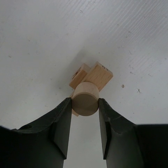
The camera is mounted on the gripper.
Q1. i need the depth for the pale round wooden cylinder near (85, 98)
(A) 74 millimeters
(B) 141 millimeters
A1. (B) 141 millimeters

Q2. Where along the depth axis is pixel (25, 60), counting from the camera?
(A) 201 millimeters
(B) 57 millimeters
(C) 107 millimeters
A2. (A) 201 millimeters

Q3. Which of pixel (21, 50) or pixel (118, 11) is the shorter distance from the camera?
(A) pixel (21, 50)
(B) pixel (118, 11)
A3. (B) pixel (118, 11)

Q4. Does pixel (160, 71) fall at a range of less than 80 millimeters from the camera?
(A) No
(B) Yes
A4. (A) No

Q5. From the camera, how far is pixel (93, 41)?
(A) 88 millimeters
(B) 185 millimeters
A5. (B) 185 millimeters

Q6. Pixel (48, 27) is how far from the camera?
(A) 116 millimeters
(B) 181 millimeters
(C) 282 millimeters
A6. (B) 181 millimeters

Q7. How much distance separates the camera from pixel (140, 105)?
(A) 222 millimeters
(B) 312 millimeters
A7. (A) 222 millimeters

